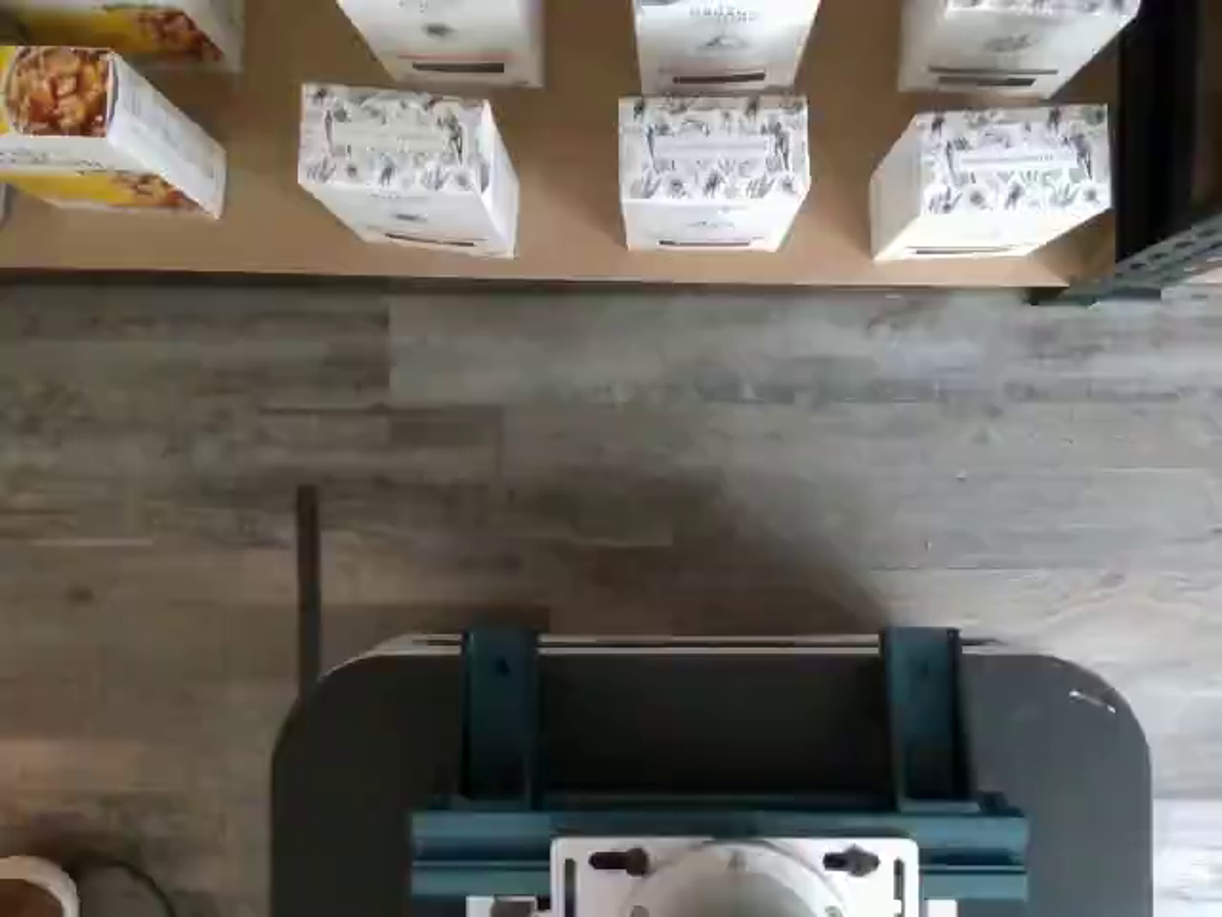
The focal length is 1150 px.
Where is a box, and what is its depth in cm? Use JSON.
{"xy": [715, 170], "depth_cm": 75.4}
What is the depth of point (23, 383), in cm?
102.3
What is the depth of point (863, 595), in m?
0.999
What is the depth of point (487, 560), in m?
1.010
